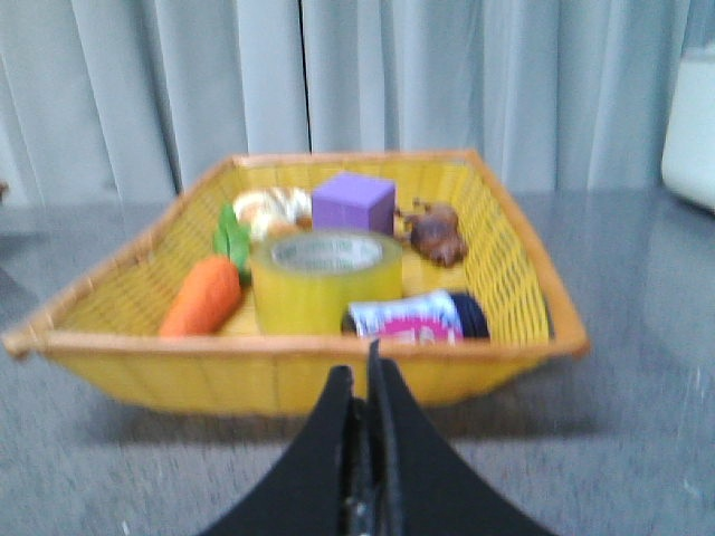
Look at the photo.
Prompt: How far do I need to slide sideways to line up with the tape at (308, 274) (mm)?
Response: Roughly 35 millimetres left.

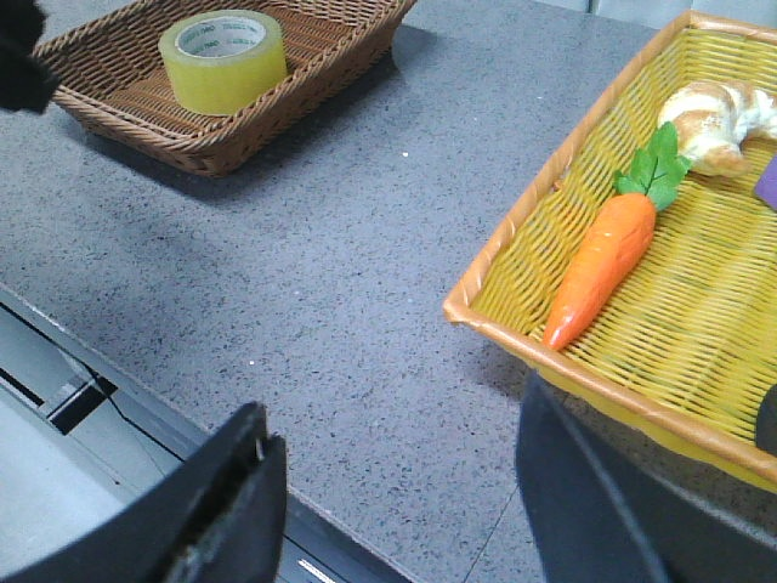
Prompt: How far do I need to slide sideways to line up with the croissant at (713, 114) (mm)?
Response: Roughly 235 millimetres right.

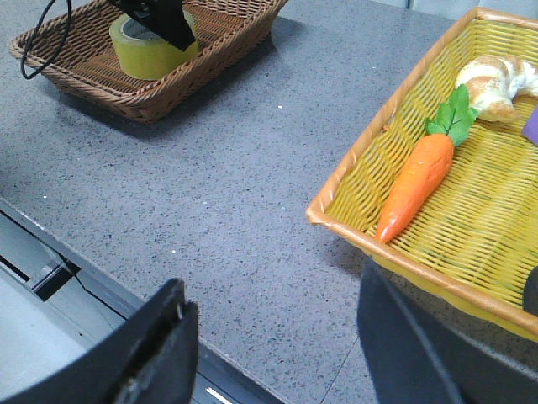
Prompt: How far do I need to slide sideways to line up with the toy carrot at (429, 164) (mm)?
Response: Roughly 147 millimetres right.

